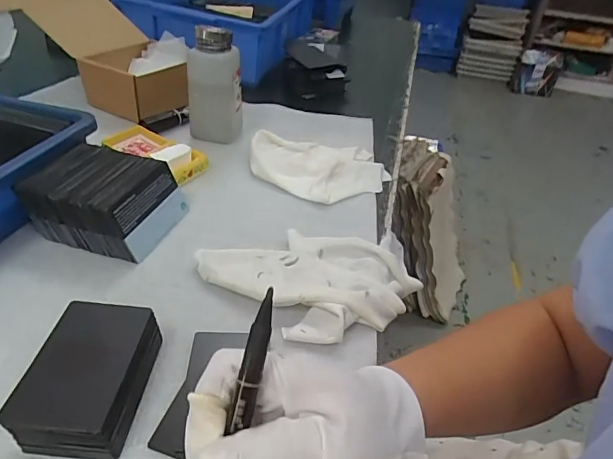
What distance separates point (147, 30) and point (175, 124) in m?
0.222

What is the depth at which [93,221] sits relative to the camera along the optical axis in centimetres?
35.9

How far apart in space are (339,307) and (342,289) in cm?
2.0

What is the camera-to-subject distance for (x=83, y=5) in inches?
25.35

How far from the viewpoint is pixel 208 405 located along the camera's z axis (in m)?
0.200

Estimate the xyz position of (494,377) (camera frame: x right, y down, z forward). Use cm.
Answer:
(12.2, 9.6, 29.4)

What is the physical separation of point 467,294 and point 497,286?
116 millimetres

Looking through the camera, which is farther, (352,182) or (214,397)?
(352,182)

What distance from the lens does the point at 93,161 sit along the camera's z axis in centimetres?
40.0

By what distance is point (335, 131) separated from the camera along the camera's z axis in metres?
0.608

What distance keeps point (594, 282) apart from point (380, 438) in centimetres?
17.0

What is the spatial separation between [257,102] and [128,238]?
13.50 inches

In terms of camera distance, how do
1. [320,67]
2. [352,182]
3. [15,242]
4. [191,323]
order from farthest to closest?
[320,67]
[352,182]
[15,242]
[191,323]

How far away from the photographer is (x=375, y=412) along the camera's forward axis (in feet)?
0.715

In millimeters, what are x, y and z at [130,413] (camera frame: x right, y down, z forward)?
(-101, 105, 260)

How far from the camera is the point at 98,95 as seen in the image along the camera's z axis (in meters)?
0.571

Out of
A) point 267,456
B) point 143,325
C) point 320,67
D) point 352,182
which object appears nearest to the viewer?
point 267,456

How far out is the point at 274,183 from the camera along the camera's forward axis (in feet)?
1.578

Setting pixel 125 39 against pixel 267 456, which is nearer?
pixel 267 456

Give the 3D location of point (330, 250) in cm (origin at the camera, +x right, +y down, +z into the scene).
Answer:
(2.1, 1.9, 39.6)

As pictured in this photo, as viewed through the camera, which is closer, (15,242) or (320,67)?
(15,242)

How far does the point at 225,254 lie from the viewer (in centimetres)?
37.0

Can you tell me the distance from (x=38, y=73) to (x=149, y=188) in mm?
524
